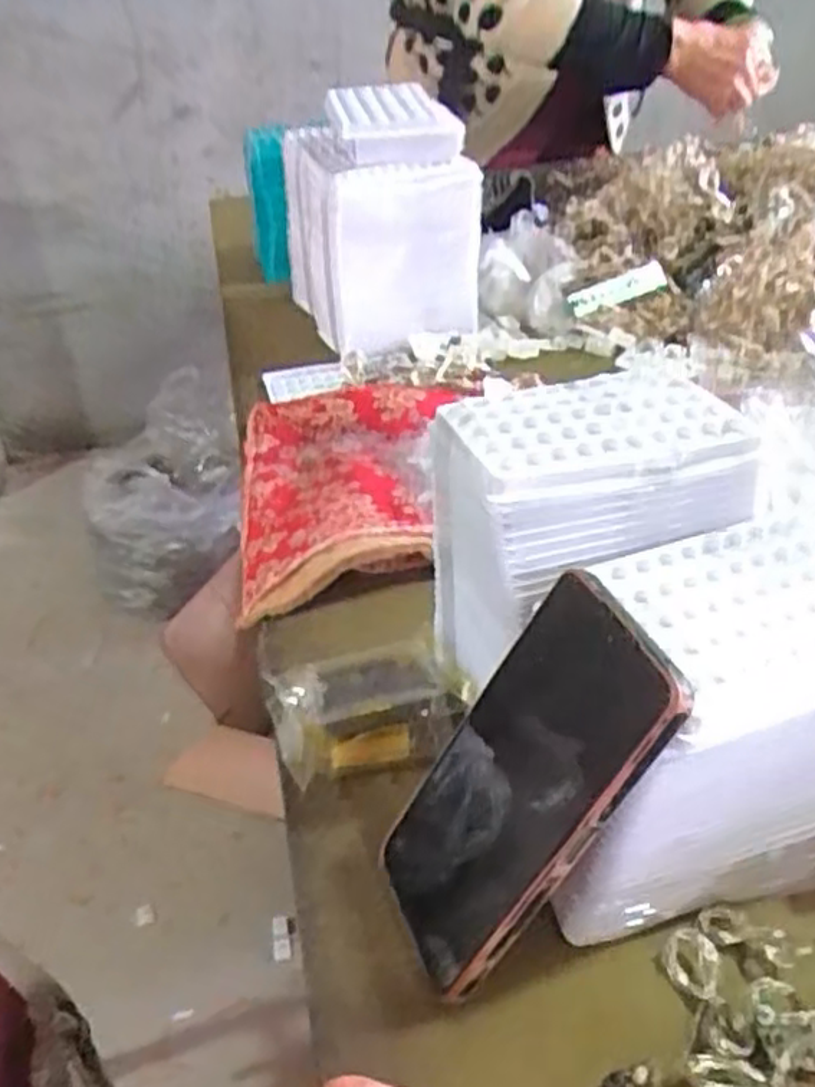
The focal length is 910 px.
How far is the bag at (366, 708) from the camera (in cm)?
45.9
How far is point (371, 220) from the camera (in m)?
0.752
